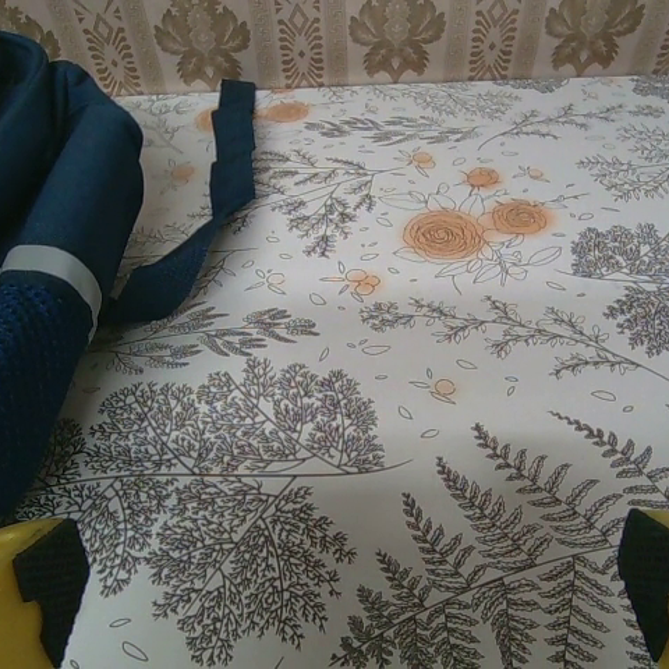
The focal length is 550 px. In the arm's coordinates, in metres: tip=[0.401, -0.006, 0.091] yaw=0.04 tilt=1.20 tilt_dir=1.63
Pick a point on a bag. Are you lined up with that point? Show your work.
Bag: at (21, 180)
Going straight down, the gripper lands at: (362, 656)
Error right in the picture ≈ -0.119 m
Error up in the picture ≈ 0.142 m
Picture right, in the arm's axes = (cos(yaw), sin(yaw)) = (cos(0.04), sin(0.04)) = (0.999, 0.040)
Picture up, in the arm's axes = (-sin(yaw), cos(yaw)) = (-0.040, 0.999)
Move = error right · picture right + error up · picture up = -0.119 · (0.999, 0.040) + 0.142 · (-0.040, 0.999) = (-0.125, 0.137) m
Goal = tip + move = (0.401, -0.006) + (-0.125, 0.137) = (0.276, 0.131) m
Length of the move = √((-0.125)² + 0.137²) = 0.185 m
Lined up (within 0.02 m)? 0.185 ≥ 0.02, so no
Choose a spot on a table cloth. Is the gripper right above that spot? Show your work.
Table cloth: at (485, 326)
Going straight down, the gripper lands at: (362, 656)
Error right in the picture ≈ 0.056 m
Error up in the picture ≈ 0.121 m
Picture right, in the arm's axes = (cos(yaw), sin(yaw)) = (cos(0.04), sin(0.04)) = (0.999, 0.040)
Picture up, in the arm's axes = (-sin(yaw), cos(yaw)) = (-0.040, 0.999)
Move = error right · picture right + error up · picture up = 0.056 · (0.999, 0.040) + 0.121 · (-0.040, 0.999) = (0.051, 0.123) m
Goal = tip + move = (0.401, -0.006) + (0.051, 0.123) = (0.452, 0.117) m
Length of the move = √(0.051² + 0.123²) = 0.133 m
Lined up (within 0.02 m)? 0.133 ≥ 0.02, so no
